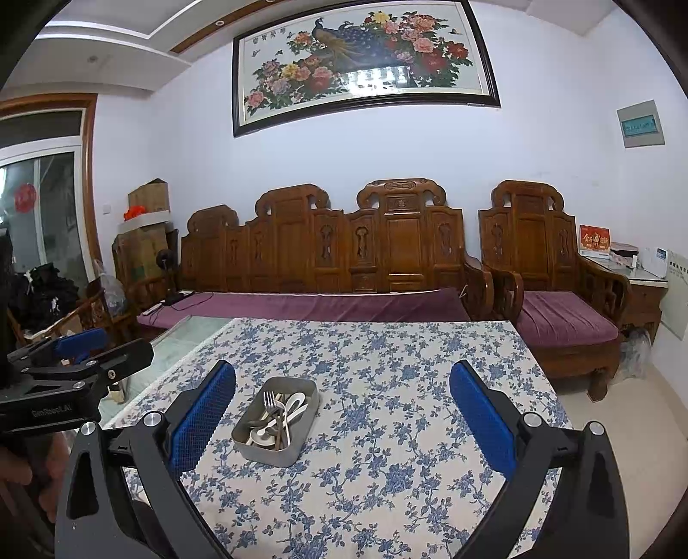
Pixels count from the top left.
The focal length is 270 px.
Q: Judging by depth only, is the surface at (432, 330) nearer to the viewer than the surface at (451, 159)?
A: yes
Q: Checking: how far is the tray at (296, 446) from my camera right now?
A: 41.2 cm
Q: I'm trying to figure out how much farther back the surface at (288, 302) is than the surface at (417, 466). Any idea?
A: 111.9 cm
Q: What depth would a depth sensor at the camera report for the surface at (528, 194)?
A: 121.5 cm
Q: Could you estimate how far the surface at (345, 450) is from the camera?
A: 42.6 cm
Q: What's the depth of the surface at (164, 313) in this frame?
A: 147.7 cm
Q: How far apart are the tray at (296, 446) and the surface at (417, 466) in real space, point to point?
A: 21.6 cm
Q: distance the surface at (451, 159) and the surface at (164, 313)
A: 205.5 cm
